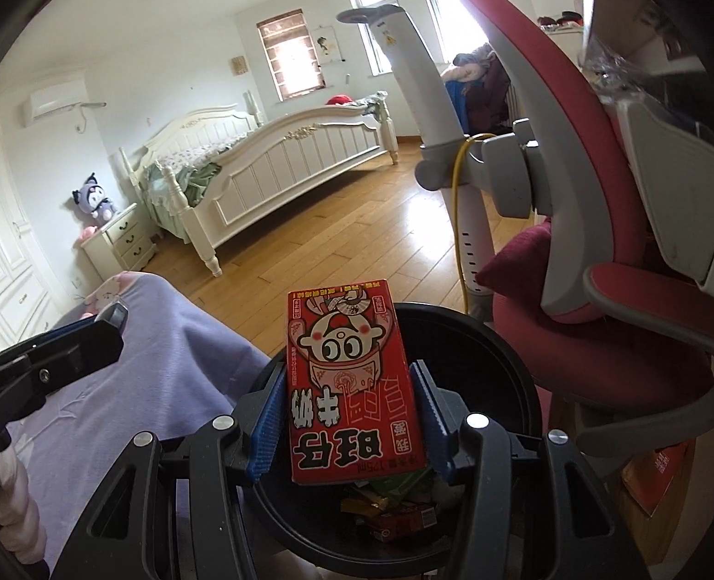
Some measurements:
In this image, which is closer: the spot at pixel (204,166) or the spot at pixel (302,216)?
The spot at pixel (204,166).

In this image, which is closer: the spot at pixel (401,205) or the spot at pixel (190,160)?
The spot at pixel (401,205).

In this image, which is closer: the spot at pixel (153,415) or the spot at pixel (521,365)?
The spot at pixel (153,415).

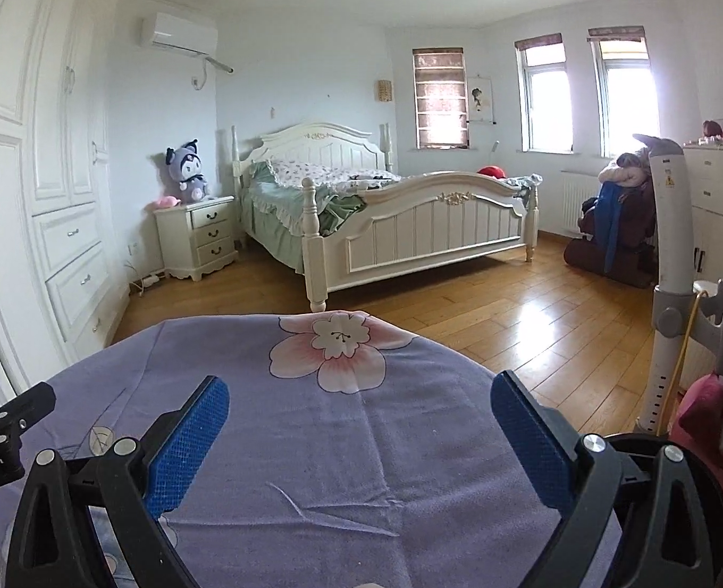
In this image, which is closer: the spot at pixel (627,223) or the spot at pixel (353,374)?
The spot at pixel (353,374).

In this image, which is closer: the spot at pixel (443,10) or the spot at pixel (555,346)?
The spot at pixel (555,346).

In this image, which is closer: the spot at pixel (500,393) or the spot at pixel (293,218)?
The spot at pixel (500,393).

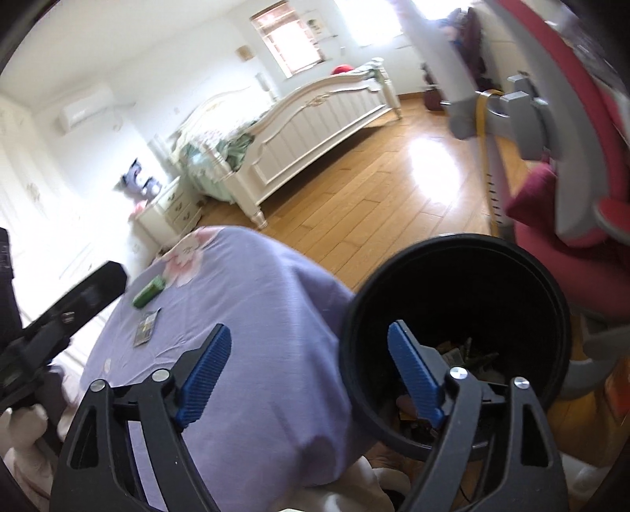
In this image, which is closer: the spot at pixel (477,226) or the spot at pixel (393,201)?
The spot at pixel (477,226).

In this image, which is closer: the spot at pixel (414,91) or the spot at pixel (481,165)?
The spot at pixel (481,165).

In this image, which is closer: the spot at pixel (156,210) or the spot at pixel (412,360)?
The spot at pixel (412,360).

